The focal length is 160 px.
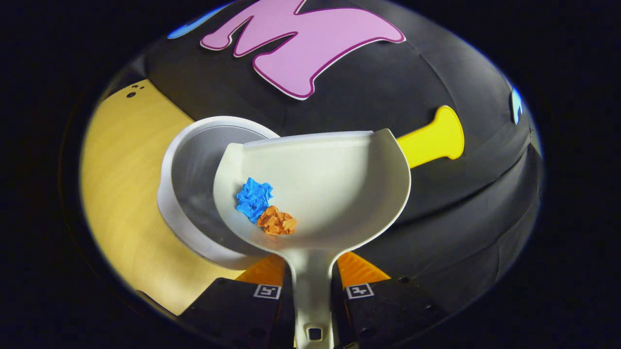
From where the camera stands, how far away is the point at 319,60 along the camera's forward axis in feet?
0.64

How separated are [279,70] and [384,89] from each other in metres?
0.20

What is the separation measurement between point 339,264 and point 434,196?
1.482 ft

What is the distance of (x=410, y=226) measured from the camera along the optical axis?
461 mm

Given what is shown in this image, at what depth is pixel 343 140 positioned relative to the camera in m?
0.19

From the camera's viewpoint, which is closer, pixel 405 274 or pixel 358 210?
pixel 358 210

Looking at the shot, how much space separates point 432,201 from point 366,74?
0.45 metres

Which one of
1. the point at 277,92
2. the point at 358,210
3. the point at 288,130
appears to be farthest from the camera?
the point at 288,130

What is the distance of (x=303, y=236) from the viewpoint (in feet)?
0.50

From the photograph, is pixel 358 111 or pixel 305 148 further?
pixel 358 111

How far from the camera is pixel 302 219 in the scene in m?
0.16

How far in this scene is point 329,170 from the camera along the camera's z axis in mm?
181

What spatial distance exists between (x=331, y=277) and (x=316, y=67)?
0.32 meters

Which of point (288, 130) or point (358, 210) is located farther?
point (288, 130)

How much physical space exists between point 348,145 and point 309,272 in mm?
162

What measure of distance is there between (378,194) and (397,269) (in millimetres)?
625

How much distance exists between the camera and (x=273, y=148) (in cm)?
19.7

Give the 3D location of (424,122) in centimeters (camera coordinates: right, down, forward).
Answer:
(23.0, -12.9, 23.4)

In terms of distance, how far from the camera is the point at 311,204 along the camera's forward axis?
0.17 meters

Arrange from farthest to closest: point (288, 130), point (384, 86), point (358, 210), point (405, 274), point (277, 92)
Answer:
point (405, 274)
point (288, 130)
point (277, 92)
point (384, 86)
point (358, 210)

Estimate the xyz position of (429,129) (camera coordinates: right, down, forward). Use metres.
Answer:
(0.244, -0.114, 0.238)

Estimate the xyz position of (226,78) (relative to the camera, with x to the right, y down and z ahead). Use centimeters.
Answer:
(-18.7, -25.1, 23.4)

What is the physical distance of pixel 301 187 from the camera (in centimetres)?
17.9
